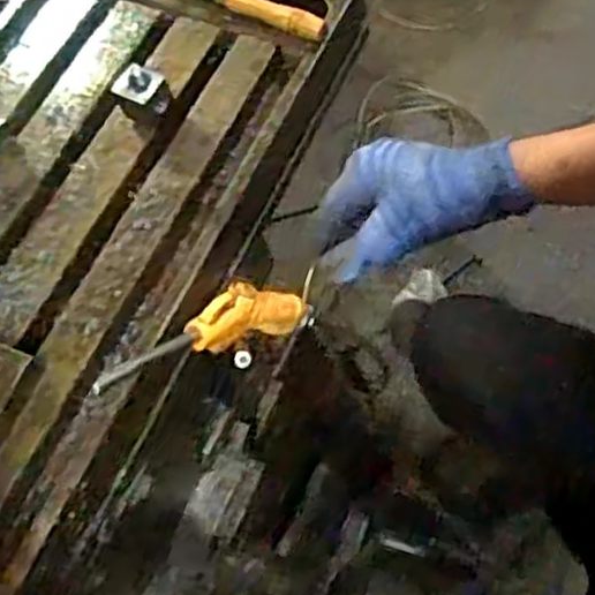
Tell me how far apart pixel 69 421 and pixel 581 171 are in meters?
0.316

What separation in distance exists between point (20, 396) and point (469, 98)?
136.8 centimetres

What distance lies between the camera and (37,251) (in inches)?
20.72

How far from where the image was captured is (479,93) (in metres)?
1.651

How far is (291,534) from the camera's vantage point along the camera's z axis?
0.649m

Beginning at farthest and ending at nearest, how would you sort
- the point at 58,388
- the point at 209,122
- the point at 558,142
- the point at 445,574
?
the point at 445,574 → the point at 209,122 → the point at 58,388 → the point at 558,142

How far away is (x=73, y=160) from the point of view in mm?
554

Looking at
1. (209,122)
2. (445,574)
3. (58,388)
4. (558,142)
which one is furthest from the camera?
(445,574)

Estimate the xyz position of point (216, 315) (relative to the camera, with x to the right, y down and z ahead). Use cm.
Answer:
(-4.7, 0.9, 50.4)

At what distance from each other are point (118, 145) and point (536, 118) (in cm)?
130.5

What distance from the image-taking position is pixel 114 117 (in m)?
0.550

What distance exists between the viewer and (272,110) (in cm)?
54.3

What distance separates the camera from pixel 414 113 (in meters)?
1.403

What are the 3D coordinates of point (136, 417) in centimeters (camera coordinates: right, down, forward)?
(-9.4, 6.9, 52.7)

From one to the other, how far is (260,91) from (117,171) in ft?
0.355

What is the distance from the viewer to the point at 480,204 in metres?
0.448

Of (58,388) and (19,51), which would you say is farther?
(19,51)

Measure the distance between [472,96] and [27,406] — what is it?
1368 mm

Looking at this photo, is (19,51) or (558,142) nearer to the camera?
(558,142)

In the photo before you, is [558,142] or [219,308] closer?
[558,142]

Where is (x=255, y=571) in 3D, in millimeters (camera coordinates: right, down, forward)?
(-26, 192, 627)

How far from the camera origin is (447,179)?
17.81 inches

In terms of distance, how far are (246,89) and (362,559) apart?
0.363 meters
